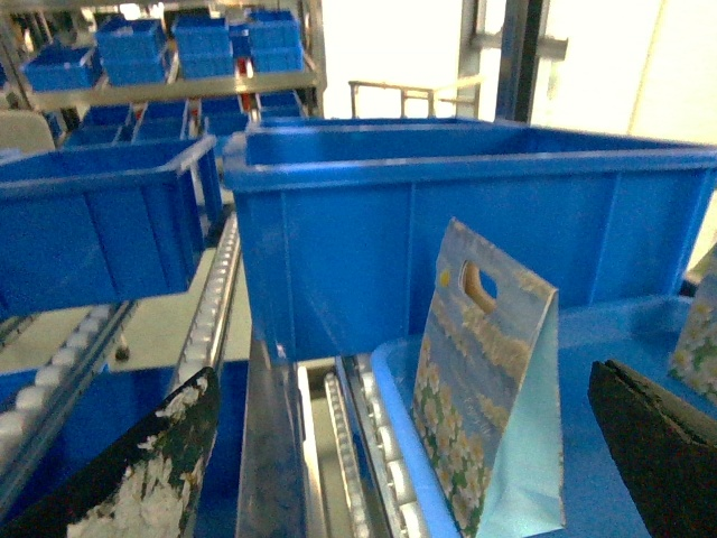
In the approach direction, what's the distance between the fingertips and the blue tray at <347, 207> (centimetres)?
26.4 cm in the pointing direction.
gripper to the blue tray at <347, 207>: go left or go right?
Left, as far as I can tell.
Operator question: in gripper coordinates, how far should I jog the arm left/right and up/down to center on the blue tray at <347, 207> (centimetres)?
Go 2.3 cm to the left and 6.5 cm down.
